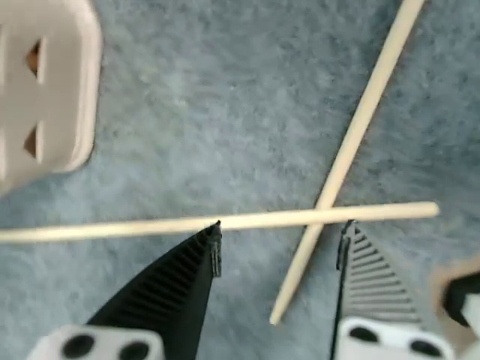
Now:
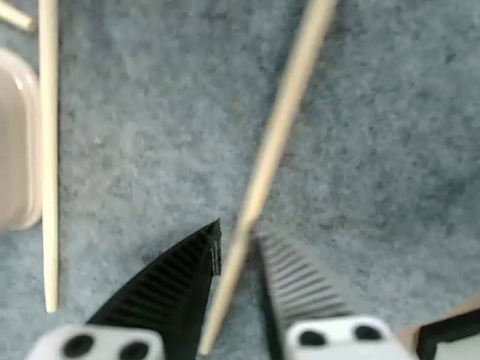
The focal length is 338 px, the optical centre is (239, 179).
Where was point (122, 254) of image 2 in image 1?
[160, 203]
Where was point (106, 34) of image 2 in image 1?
out of view
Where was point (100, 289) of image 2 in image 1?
[134, 237]
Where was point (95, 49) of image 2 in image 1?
out of view
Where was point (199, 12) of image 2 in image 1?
out of view
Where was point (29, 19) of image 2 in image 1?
out of view
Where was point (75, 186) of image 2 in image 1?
[120, 131]
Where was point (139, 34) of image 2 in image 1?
out of view
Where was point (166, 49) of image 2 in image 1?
out of view
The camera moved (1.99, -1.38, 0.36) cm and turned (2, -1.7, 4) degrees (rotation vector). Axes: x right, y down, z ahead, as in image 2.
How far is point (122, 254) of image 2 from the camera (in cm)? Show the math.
Match in image 1: (160, 203)
Lens distortion: small
Without the rotation = (160, 203) rotated by (-2, 1.7, -4) degrees = (173, 220)
Disparity in x = 173 - 122 = 51 px
Pixels from centre = 173 - 239 = -66 px
Depth = (focal length · move right - pixels from centre · move ahead) / disparity = (338 · 1.99 - (-66) · 0.36) / 51 = (672.62 - (-23.76)) / 51 = 696.38 / 51 = 13.7 cm
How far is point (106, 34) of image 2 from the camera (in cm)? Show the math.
Match in image 1: out of view, so can't triangulate
Estimated depth ≈ 10.9 cm
